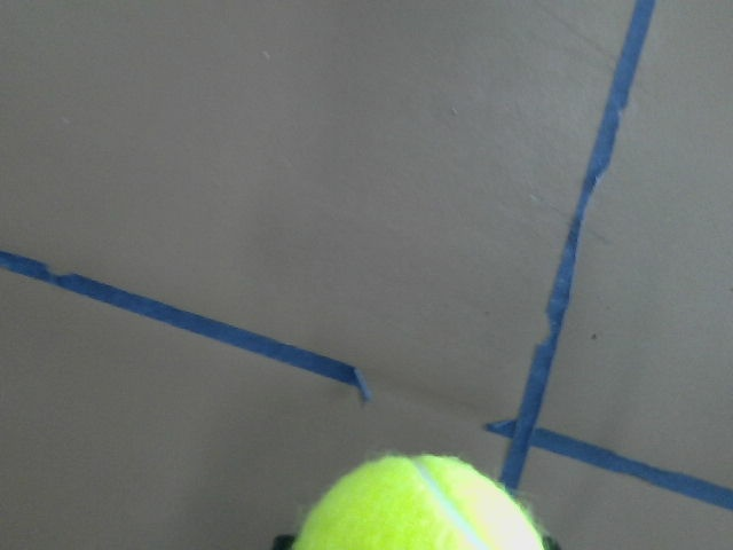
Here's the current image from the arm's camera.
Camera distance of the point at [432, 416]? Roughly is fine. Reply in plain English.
Roughly 27 cm from the viewpoint.
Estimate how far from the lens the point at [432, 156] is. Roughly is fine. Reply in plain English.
Roughly 29 cm from the viewpoint.
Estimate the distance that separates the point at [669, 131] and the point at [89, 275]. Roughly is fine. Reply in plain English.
32 cm
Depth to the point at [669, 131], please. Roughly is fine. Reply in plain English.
It's about 28 cm away.
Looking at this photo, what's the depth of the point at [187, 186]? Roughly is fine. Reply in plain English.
About 30 cm.
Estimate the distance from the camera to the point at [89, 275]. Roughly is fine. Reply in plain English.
30 cm or so.
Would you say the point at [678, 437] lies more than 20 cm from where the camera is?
yes
